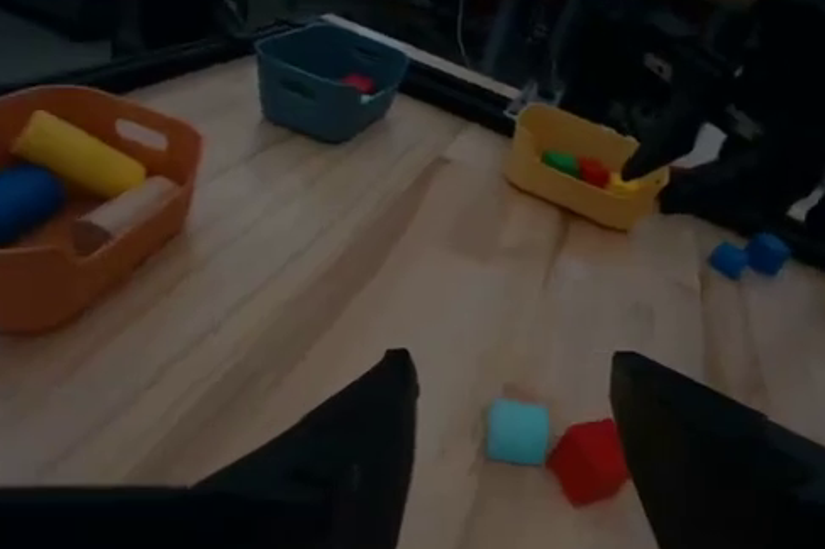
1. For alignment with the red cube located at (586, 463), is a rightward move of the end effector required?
Yes
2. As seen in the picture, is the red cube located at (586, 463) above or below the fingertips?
The red cube located at (586, 463) appears below the fingertips in the picture.
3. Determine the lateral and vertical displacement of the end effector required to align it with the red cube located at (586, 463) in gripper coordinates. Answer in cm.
To center the red cube located at (586, 463) on the tool axis, the gripper moves 5 centimeters to the right and 12 centimeters down.
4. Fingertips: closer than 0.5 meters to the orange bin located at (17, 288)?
Yes
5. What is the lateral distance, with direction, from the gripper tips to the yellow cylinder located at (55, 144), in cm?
25 centimeters to the left, roughly.
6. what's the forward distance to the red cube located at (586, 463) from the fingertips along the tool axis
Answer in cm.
Roughly 12 centimeters ahead of the tips.
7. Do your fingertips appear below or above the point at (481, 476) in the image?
The fingertips appear above the point at (481, 476) in the image.
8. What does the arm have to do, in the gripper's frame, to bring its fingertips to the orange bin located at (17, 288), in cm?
It's 21 centimeters to the left, 3 centimeters down and 13 centimeters forward in the gripper's frame.
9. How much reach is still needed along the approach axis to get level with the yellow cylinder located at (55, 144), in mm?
That'd be 217 millimeters.
